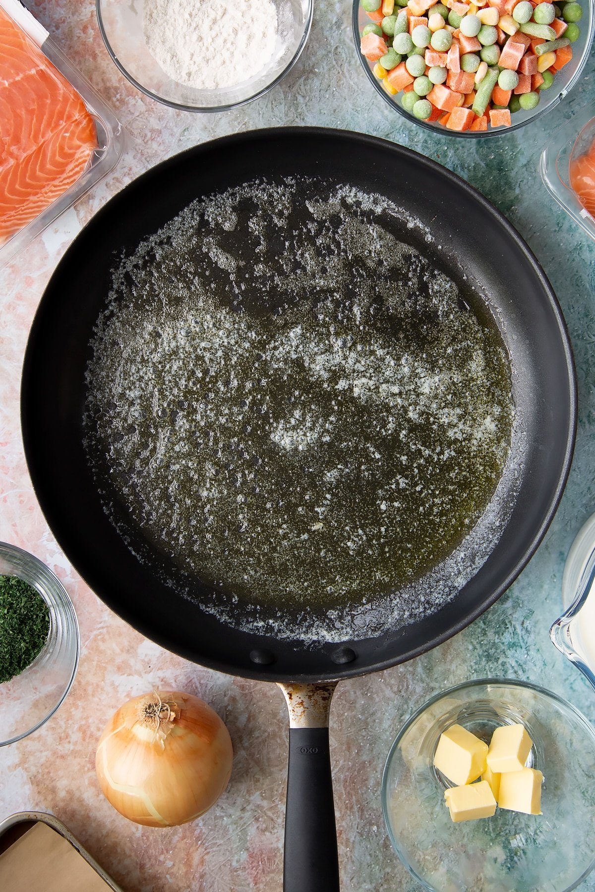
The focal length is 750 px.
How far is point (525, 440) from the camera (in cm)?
44.8
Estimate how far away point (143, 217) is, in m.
0.442
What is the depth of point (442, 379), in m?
0.445
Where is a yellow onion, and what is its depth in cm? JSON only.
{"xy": [163, 758], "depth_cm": 41.7}
